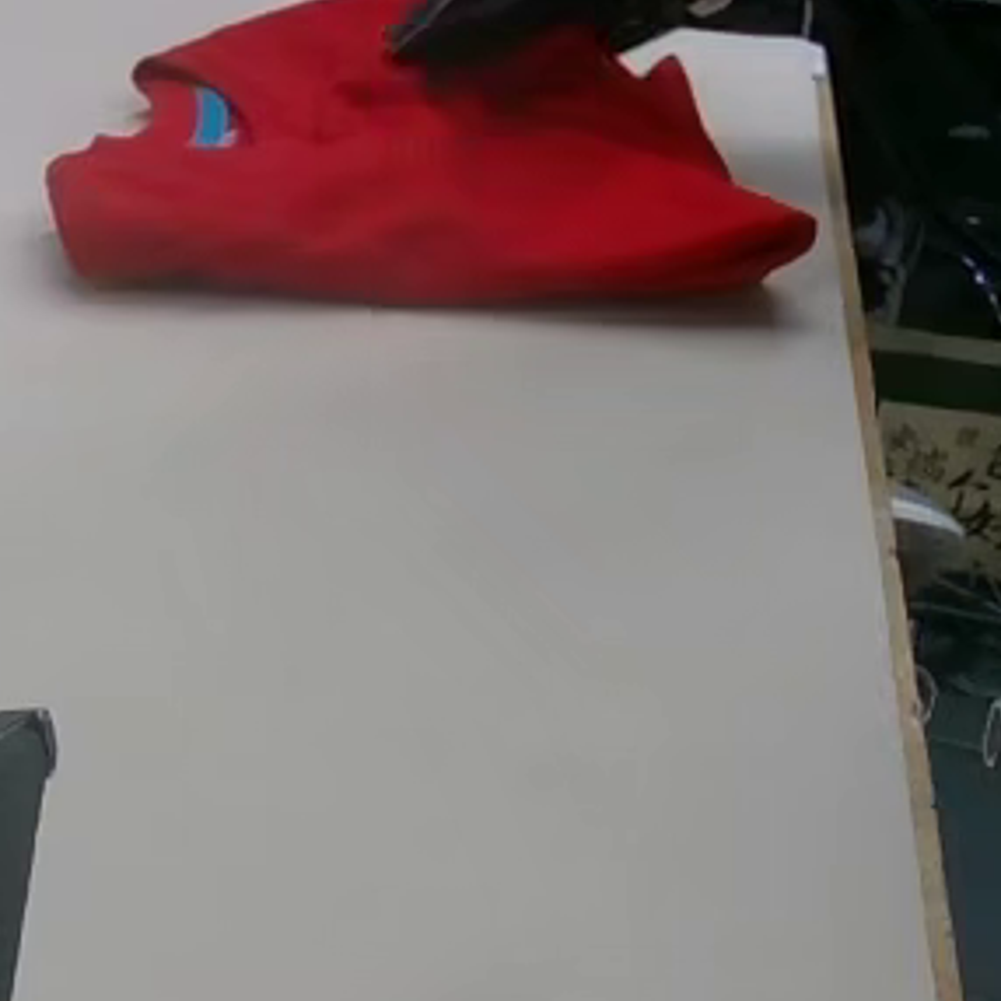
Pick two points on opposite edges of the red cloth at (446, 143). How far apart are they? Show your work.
Actual size ≈ 20.1 cm
Opposite edges: (96, 143), (708, 143)
Apparent size = 708 - 96 = 612 px
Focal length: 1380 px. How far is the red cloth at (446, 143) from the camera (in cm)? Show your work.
Depth = focal length × actual size / apparent size = 1380 × 20.1 / 612 = 45.3 cm
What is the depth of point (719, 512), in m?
0.32
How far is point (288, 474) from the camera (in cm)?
32.0
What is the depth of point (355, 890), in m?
0.22
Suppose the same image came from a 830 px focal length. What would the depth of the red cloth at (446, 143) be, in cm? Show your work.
Depth = focal length × actual size / apparent size = 830 × 20.1 / 612 = 27.3 cm
